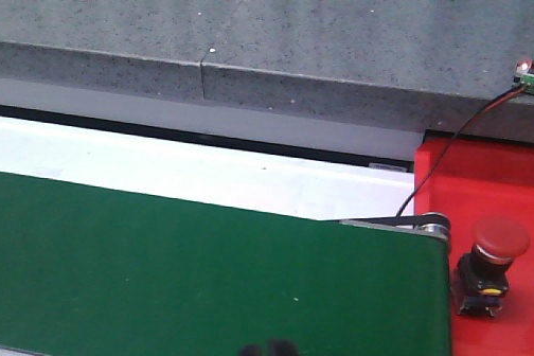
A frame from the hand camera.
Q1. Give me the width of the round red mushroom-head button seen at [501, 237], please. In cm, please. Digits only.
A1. 3.6

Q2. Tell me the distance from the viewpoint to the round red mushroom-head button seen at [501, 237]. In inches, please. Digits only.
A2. 14.2

